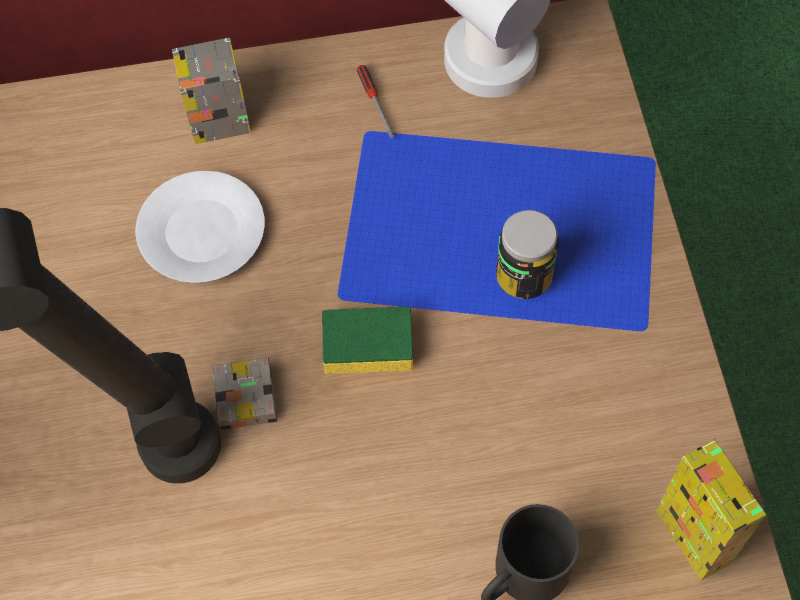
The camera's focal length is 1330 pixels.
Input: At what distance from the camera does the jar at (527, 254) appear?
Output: About 1.6 m.
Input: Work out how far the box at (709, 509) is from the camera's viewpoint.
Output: I'd estimate 1.4 m.
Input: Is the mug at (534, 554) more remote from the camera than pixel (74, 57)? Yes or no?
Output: no
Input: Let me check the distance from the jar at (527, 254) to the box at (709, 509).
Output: About 0.4 m, straight-line.
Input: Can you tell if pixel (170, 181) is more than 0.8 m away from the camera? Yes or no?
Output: yes
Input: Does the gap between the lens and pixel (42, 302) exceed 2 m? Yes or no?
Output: no
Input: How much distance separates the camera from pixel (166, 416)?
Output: 1.4 m, roughly.
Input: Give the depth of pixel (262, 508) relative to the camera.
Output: Approximately 1.5 m.
